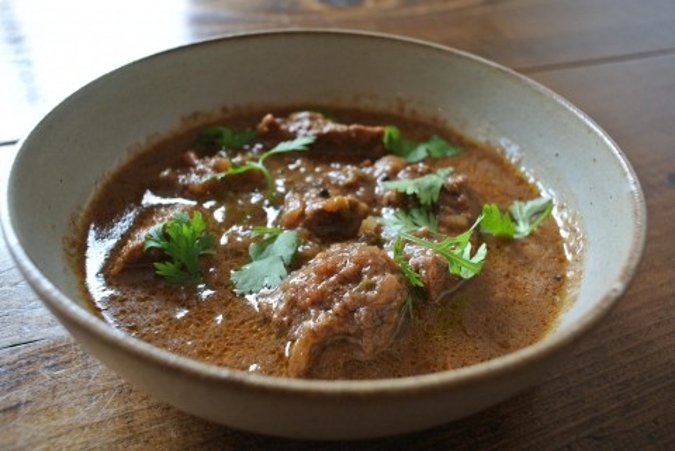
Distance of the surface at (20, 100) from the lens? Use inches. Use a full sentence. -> Measured from the camera, the surface at (20, 100) is 14.5 in away.
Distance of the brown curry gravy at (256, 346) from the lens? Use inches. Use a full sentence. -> Measured from the camera, the brown curry gravy at (256, 346) is 10.3 in away.
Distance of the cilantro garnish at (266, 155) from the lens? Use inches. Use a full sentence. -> Measured from the camera, the cilantro garnish at (266, 155) is 12.6 in away.
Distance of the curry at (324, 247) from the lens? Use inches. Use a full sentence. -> Measured from the camera, the curry at (324, 247) is 11.6 in away.
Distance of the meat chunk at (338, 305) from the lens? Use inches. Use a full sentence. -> Measured from the camera, the meat chunk at (338, 305) is 10.4 in away.
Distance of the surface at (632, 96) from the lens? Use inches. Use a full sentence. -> Measured from the camera, the surface at (632, 96) is 15.6 in away.
